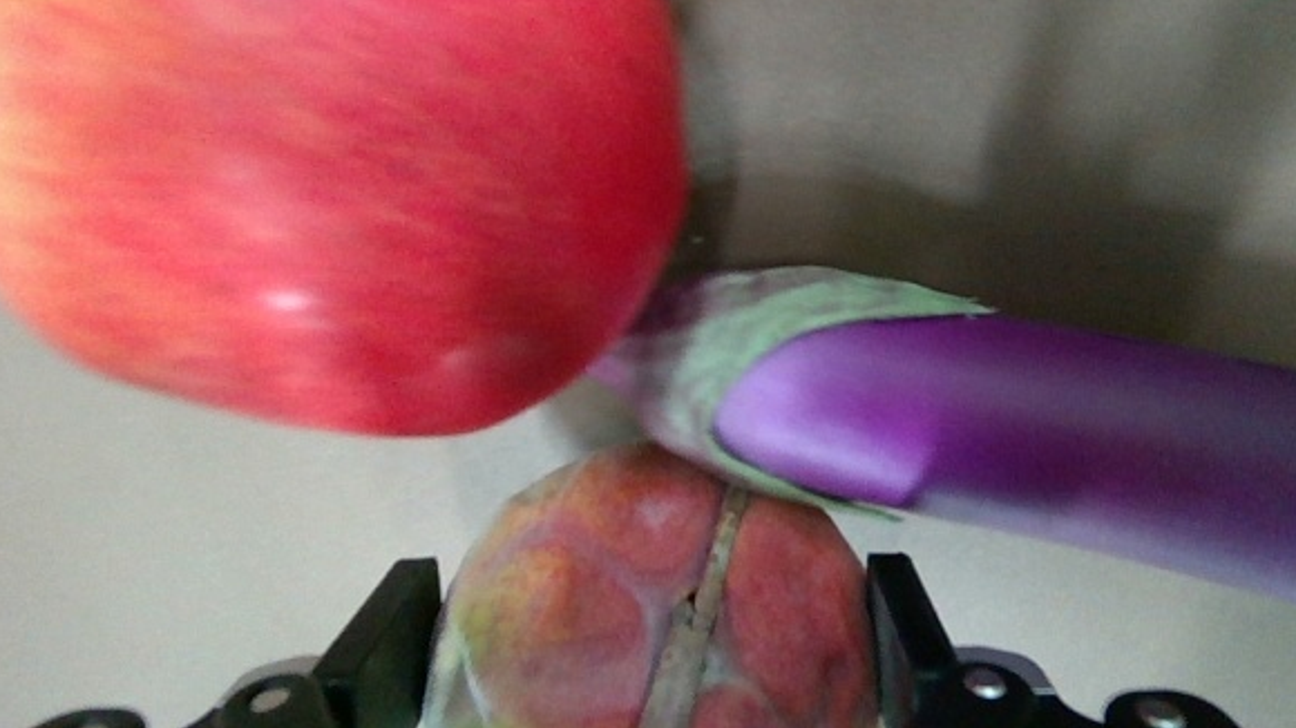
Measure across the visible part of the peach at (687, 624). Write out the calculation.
Actual size ≈ 6.4 cm
Edge pixels: (441, 624), (868, 624)
Size in the image = 868 - 441 = 427 px
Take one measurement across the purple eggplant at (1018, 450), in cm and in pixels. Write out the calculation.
Actual size ≈ 3.0 cm
Edge pixels: (1001, 528), (1046, 325)
Size in the image = √((1046 - 1001)² + (528 - 325)²) = 208 px
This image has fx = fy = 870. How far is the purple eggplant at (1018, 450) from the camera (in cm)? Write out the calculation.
Depth = focal length × actual size / size in the image = 870 × 3.0 / 208 = 12.5 cm
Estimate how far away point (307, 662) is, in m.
0.243
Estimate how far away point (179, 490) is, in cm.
21.0
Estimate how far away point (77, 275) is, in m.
0.073
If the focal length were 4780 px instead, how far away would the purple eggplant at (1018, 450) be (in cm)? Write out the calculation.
Depth = focal length × actual size / size in the image = 4780 × 3.0 / 208 = 68.9 cm
